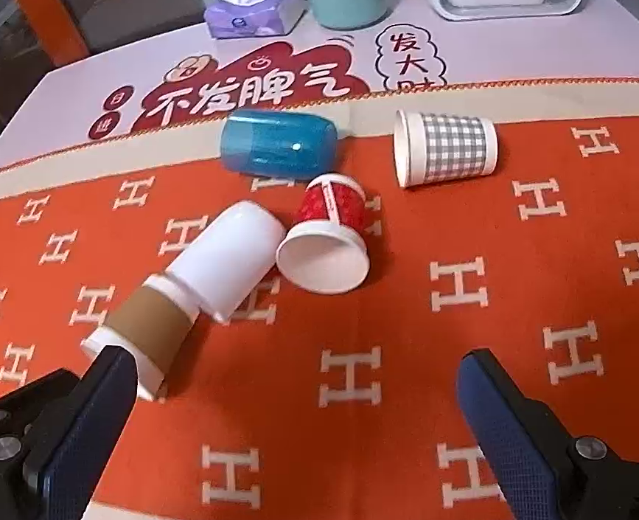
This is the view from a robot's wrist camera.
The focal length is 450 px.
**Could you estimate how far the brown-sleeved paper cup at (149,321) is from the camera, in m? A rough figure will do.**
about 0.34 metres

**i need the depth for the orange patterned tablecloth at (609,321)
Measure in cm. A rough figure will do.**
about 32 centimetres

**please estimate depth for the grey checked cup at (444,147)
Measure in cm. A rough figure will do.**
about 38 centimetres

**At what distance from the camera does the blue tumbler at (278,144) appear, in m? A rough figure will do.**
about 0.43 metres

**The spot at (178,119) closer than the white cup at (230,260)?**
no

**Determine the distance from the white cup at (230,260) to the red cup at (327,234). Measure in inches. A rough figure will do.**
about 3 inches

